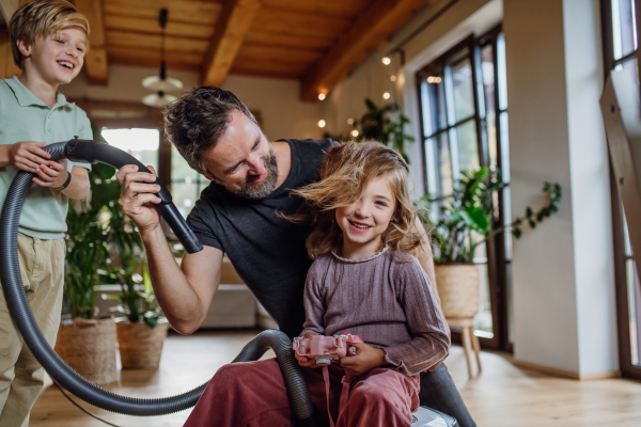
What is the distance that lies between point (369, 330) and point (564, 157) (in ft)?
7.21

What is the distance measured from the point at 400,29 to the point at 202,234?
4.00 metres

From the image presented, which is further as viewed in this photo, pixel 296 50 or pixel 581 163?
pixel 296 50

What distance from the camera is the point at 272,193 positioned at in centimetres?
139

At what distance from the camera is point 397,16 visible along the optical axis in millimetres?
4410

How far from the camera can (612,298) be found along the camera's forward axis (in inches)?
108

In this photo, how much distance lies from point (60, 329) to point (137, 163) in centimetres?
200

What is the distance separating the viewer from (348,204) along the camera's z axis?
1.13 metres

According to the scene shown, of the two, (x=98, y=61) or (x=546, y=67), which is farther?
(x=98, y=61)

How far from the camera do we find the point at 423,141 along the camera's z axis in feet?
15.1

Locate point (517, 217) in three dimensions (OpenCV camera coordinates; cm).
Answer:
(122, 2, 314)

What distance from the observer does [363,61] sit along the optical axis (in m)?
5.48

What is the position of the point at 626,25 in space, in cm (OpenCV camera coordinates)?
(167, -103, 276)

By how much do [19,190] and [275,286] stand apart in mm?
657

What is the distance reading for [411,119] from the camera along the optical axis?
4.66 m

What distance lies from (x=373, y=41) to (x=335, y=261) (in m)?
4.16

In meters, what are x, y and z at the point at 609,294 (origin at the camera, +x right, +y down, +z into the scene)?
(1.57, 0.44, 2.75)

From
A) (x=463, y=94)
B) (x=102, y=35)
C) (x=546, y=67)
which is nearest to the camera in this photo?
(x=546, y=67)

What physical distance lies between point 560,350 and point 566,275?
424mm

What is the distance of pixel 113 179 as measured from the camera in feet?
9.84

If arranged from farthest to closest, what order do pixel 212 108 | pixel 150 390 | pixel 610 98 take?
1. pixel 150 390
2. pixel 212 108
3. pixel 610 98

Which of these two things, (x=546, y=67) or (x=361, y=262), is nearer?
(x=361, y=262)

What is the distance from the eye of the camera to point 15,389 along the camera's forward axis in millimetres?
1356
